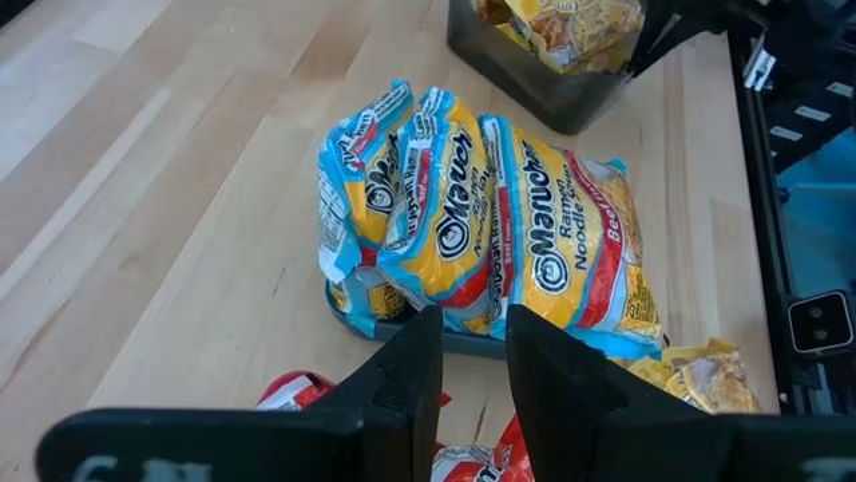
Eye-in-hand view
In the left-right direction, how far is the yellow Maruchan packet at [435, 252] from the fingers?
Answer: Left: 0.9 cm.
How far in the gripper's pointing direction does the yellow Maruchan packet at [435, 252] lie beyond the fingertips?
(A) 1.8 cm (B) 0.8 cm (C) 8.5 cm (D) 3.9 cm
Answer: C
